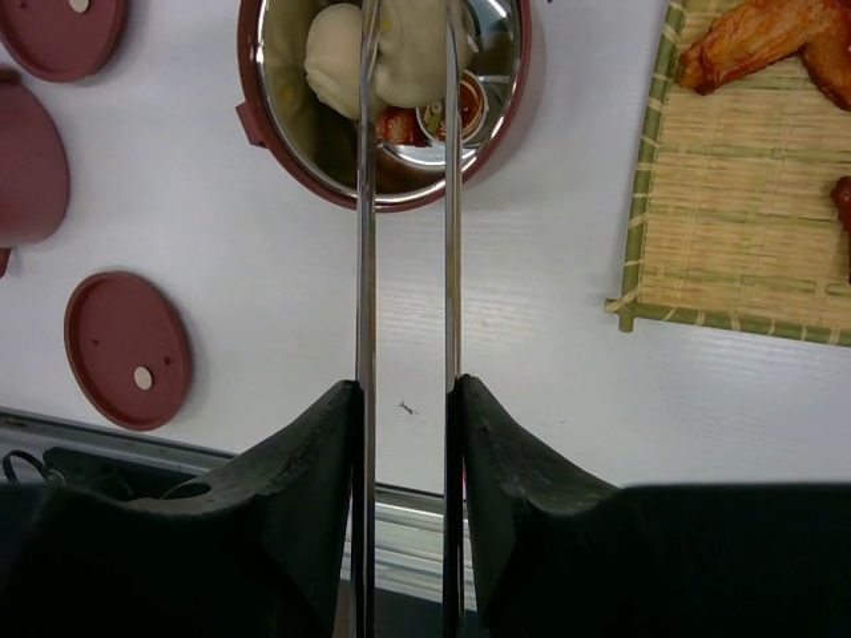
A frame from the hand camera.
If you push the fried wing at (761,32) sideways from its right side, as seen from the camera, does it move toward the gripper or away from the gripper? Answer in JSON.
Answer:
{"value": "toward the gripper"}
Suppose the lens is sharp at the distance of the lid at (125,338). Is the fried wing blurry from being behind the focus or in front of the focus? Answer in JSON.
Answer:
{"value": "in front of the focus"}
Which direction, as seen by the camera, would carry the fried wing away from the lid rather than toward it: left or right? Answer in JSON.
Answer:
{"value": "right"}
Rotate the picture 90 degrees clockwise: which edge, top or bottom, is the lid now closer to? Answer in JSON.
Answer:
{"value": "top"}
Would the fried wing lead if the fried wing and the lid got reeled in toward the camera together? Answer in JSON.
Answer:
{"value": "yes"}
